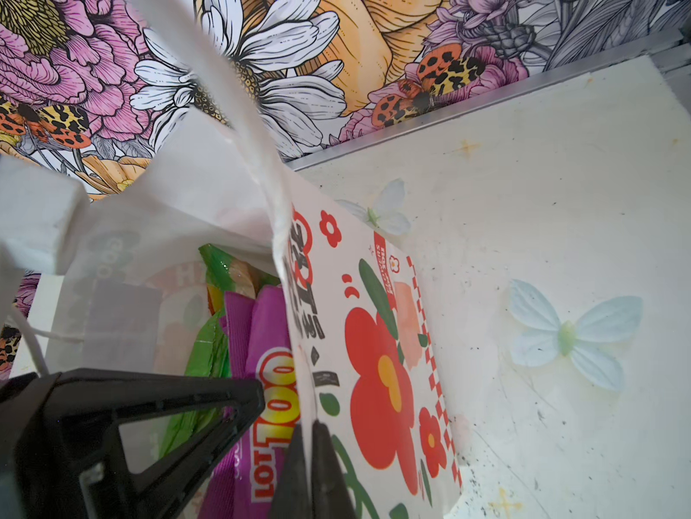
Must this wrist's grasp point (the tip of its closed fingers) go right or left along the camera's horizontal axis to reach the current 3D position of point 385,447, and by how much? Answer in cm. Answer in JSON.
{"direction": "right", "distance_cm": 3.1}

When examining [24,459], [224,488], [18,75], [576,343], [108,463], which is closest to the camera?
[24,459]

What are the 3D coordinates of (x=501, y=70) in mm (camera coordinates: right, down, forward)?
(205, -237, 435)

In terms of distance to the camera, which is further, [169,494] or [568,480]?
[568,480]

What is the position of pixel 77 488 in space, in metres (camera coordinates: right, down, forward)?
(-0.083, 0.067, 0.077)

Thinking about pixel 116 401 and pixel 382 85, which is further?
pixel 382 85

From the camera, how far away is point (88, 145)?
1.409 feet

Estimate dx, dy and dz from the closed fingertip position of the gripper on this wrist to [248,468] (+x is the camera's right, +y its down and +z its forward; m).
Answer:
(-0.030, 0.031, 0.028)

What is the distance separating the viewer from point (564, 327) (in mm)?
310

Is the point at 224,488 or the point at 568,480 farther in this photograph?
the point at 568,480

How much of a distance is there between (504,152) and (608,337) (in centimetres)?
22.1

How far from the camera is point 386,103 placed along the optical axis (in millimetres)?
449

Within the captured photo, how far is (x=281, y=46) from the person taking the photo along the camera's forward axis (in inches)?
14.04

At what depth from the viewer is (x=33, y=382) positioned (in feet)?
0.313

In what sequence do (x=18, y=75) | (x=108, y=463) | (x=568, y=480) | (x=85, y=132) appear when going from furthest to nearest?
(x=85, y=132), (x=18, y=75), (x=568, y=480), (x=108, y=463)

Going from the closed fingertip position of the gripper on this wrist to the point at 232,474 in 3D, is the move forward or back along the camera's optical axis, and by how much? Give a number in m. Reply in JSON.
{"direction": "forward", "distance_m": 0.034}

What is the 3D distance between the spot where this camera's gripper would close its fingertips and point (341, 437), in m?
0.024

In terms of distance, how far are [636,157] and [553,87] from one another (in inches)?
4.90

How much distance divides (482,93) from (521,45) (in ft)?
0.203

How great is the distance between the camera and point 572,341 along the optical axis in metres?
0.304

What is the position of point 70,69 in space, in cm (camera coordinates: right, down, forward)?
(-34.8, -22.5, 33.7)

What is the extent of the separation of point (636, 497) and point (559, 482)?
0.049 m

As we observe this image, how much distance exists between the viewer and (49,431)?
75 mm

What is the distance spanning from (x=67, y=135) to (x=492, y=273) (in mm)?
628

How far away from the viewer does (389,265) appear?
0.245 meters

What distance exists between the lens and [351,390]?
128mm

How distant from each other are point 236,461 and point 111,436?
0.055m
